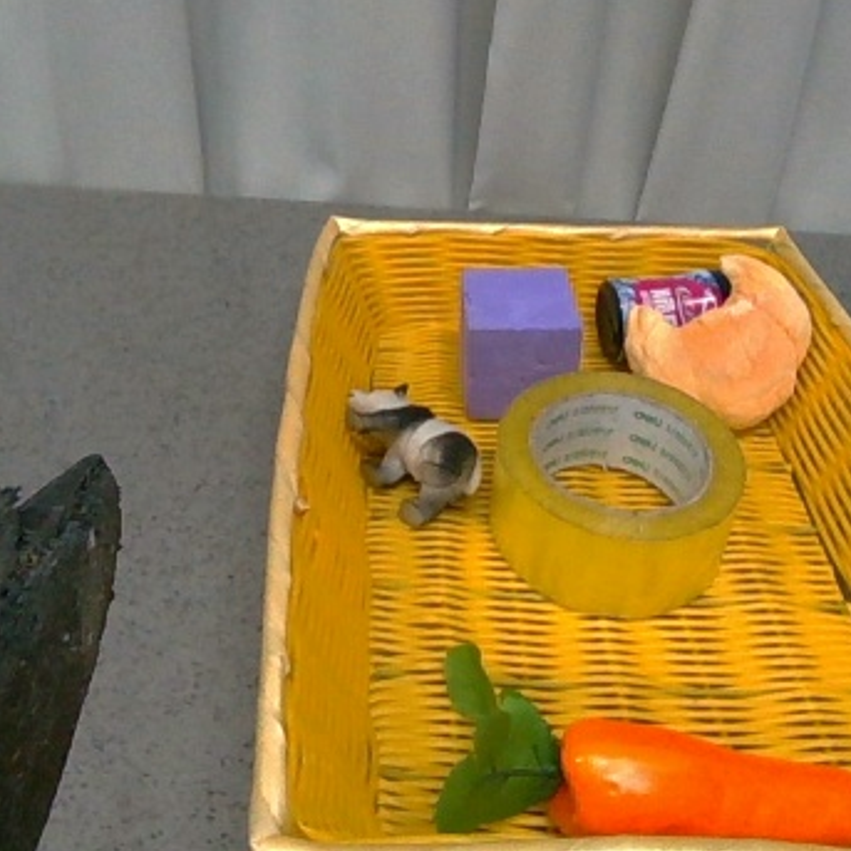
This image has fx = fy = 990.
left or right of the jaws: the tape seen at <631, 564> Answer: right
sideways offset the yellow basket seen at <822, 651> vs gripper
Round it. Answer: right by 16 centimetres
Gripper-frame vertical error to the tape seen at <631, 564>? Round it. Answer: down by 22 centimetres
distance from camera to the yellow basket seen at <822, 651>? Round it. Answer: 41 centimetres
What's the end-effector-frame vertical offset between the gripper's line and the yellow basket seen at <822, 651>? Round it. Answer: down by 26 centimetres
